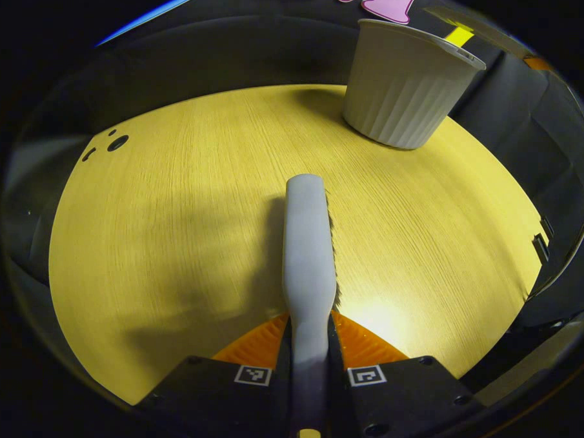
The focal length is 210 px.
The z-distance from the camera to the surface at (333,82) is 15 in.
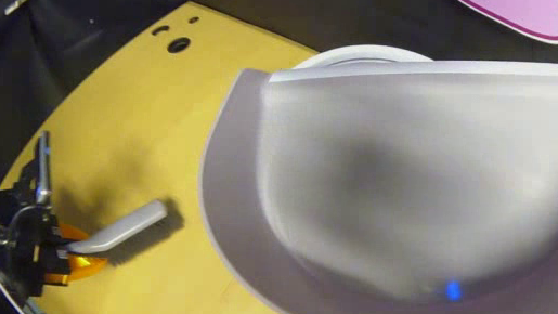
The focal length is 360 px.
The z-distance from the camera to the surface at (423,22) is 15 in.
